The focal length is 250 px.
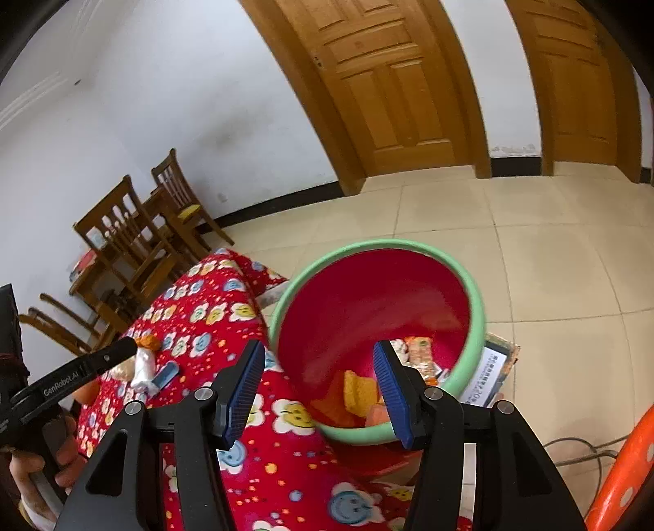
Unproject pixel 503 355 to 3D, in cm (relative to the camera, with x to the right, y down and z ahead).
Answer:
(32.3, 13.4, 34.8)

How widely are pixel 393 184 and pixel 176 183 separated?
1578 mm

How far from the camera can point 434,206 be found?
1.192 m

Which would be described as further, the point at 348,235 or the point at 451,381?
the point at 348,235

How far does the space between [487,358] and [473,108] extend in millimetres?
1256

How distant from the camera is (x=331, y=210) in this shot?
161.0cm

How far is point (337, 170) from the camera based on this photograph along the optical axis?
1.533 metres

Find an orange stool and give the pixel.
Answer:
(625, 466)

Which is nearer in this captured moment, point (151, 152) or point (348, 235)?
point (348, 235)

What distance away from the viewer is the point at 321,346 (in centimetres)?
37.6

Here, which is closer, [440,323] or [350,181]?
[440,323]

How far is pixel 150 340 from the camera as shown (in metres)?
0.305

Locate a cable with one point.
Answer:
(582,459)

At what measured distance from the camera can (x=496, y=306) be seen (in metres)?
0.694

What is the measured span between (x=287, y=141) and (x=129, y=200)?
1.055 m

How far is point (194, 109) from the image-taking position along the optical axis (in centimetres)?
140.8

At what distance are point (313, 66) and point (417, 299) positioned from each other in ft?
5.278

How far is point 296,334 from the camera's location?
1.095 feet

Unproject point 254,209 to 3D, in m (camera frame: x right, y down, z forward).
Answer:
(-0.564, -0.594, 2.042)
